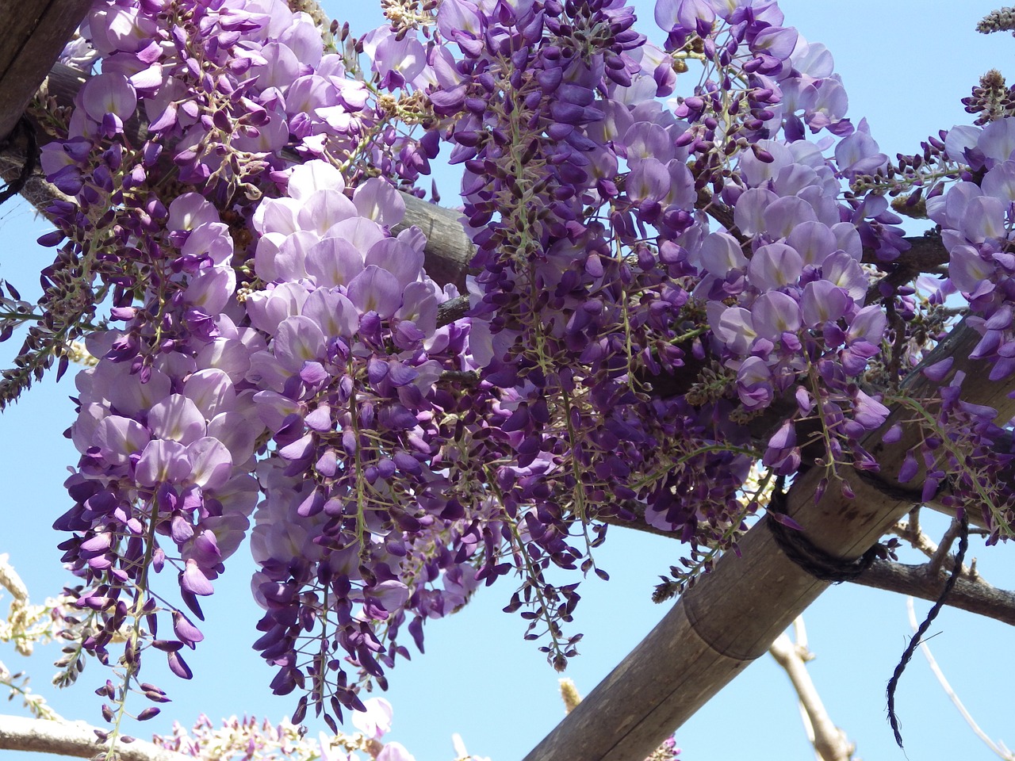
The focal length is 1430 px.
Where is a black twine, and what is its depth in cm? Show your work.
Pixel: (926, 625)
Opposite edges: (895, 741), (968, 521)
Size in the image = sqrt((968 - 895)^2 + (741 - 521)^2) = 232 px
Actual size ≈ 10.5 cm
Distance from the camera = focal length * actual size / size in the image = 1430 * 10.5 / 232 = 64.7 cm
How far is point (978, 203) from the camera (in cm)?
57.8
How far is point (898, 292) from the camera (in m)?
0.677
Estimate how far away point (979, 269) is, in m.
0.578
